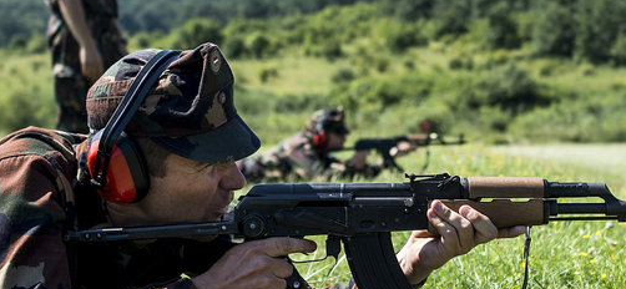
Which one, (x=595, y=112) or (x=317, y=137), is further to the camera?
(x=595, y=112)

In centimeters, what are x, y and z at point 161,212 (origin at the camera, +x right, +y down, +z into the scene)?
(-53, 24, 250)

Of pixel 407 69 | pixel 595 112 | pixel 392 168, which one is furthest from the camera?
pixel 407 69

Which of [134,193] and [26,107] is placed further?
[26,107]

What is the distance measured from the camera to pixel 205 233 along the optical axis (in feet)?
7.92

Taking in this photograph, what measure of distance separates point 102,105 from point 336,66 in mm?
56990

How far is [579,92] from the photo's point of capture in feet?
136

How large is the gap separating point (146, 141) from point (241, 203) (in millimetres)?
392

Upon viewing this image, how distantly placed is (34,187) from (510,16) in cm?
6443

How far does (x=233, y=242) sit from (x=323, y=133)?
6.42 metres

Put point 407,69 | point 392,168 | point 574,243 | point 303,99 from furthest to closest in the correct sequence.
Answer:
point 407,69 → point 303,99 → point 392,168 → point 574,243

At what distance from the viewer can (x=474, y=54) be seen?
60409mm

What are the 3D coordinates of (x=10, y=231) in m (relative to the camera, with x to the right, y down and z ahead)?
(-0.90, 0.26, 2.10)

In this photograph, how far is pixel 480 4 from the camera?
233 feet

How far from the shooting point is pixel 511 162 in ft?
26.7

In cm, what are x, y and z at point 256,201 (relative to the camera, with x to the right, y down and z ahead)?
(-20, 20, 251)

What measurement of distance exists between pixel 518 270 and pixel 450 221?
134 cm

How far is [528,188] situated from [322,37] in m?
70.7

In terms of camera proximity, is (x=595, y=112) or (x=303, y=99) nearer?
(x=595, y=112)

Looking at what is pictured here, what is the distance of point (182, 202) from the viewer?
250cm

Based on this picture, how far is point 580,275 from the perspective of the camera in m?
3.60

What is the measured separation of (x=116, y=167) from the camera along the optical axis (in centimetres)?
229

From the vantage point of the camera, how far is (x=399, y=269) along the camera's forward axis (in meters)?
2.79
